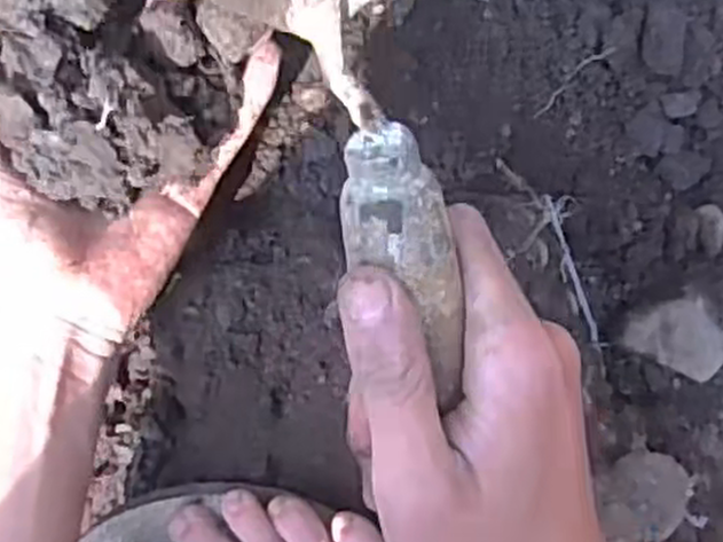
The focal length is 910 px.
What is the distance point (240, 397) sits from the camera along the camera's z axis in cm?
40.9

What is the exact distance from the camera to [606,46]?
19.93 inches

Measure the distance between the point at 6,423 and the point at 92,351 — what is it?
0.040m

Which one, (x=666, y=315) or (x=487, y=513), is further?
(x=666, y=315)

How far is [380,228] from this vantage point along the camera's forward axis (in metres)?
0.243

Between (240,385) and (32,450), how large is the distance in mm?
92

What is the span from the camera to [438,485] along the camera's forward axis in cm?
24.9

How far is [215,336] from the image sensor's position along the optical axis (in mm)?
402

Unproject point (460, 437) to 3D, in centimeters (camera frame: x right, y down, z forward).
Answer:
(2.8, 4.6, 26.1)

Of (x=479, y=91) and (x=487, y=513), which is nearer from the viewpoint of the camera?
(x=487, y=513)

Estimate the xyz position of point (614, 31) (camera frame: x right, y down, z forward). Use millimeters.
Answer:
(144, -136, 506)

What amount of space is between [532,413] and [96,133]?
0.641 ft

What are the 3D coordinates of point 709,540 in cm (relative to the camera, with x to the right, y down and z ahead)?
(18.8, 14.4, 50.1)

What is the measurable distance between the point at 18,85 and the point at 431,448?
212 millimetres

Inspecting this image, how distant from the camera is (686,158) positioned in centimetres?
52.3

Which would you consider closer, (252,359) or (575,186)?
(252,359)

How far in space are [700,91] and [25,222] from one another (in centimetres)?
38.2

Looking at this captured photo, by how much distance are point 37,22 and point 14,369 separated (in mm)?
133

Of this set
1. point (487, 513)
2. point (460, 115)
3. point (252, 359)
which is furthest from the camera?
point (460, 115)

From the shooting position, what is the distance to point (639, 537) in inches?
16.26

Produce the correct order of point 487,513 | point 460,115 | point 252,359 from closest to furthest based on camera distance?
point 487,513 < point 252,359 < point 460,115

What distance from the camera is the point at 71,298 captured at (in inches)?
14.31

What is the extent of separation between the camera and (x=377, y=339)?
24.6 cm
